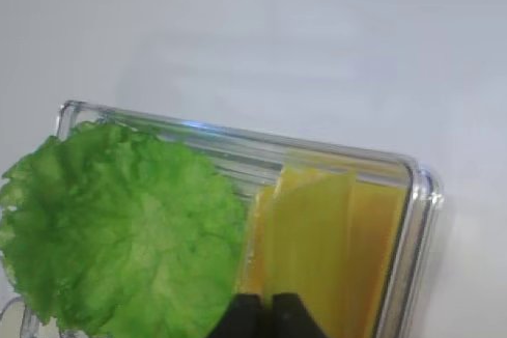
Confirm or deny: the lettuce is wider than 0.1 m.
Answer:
Yep.
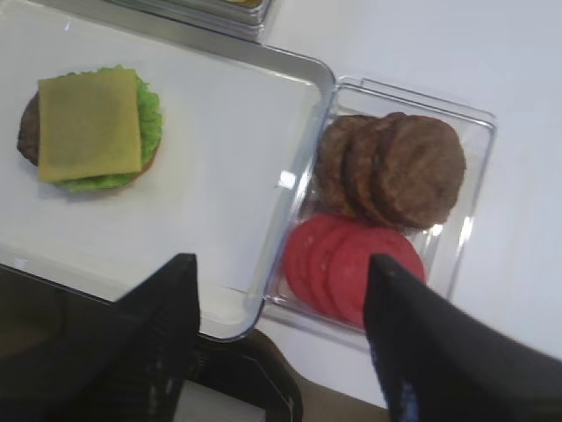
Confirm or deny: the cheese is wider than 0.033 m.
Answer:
Yep.
